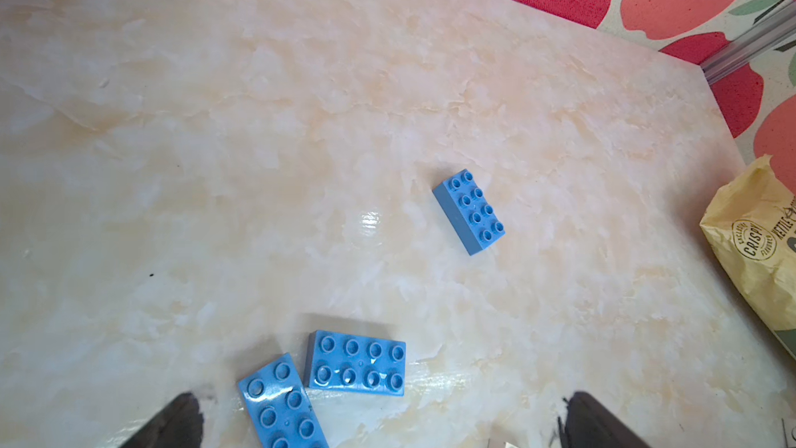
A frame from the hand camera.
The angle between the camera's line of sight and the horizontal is 59 deg.
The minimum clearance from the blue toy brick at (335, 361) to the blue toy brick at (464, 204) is 10.3 cm.
